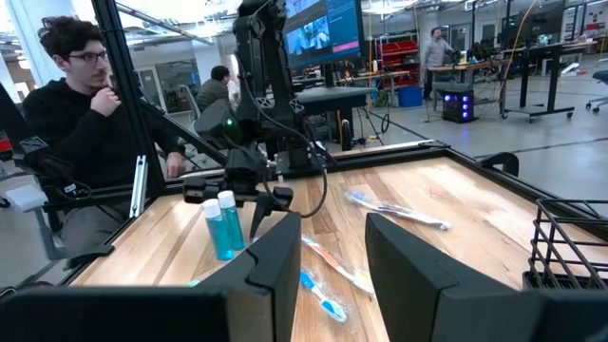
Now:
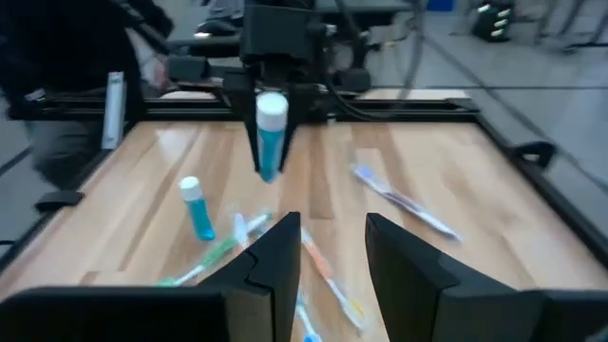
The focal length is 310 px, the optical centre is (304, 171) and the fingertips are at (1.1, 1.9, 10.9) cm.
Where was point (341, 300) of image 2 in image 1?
[350, 278]
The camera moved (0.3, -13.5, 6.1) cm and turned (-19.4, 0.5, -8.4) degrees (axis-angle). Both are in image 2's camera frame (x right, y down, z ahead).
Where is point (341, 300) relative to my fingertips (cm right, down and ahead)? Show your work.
Match in image 1: (350, 278)
Lens distortion: small
Corrected for the turn = (350, 278) rotated by (19.4, -0.5, 8.4) degrees = (337, 174)
Disparity in y = 174 - 300 = -126 px
Pixels from centre = 174 - 171 = 3 px
Depth = (focal length × move down - pixels from centre × move ahead) / disparity = (310 × (-13.5) - 3 × 6.1) / (-126) = (-4185 - 18.3) / (-126) = -4203.3 / (-126) = 33.4 cm
Right of the camera = (x - centre x) × depth / focal length = (341 - 304) × 33.4 / 310 = 4.0 cm
Down from the camera = (y - centre y) × depth / focal length = (300 - 171) × 33.4 / 310 = 13.9 cm
Offset = (right, down, depth) - fingertips = (4.0, 13.9, 33.4) - (1.1, 1.9, 10.9) = (2.9, 12.0, 22.5) cm
If I closed now, would that point be between the fingertips? no
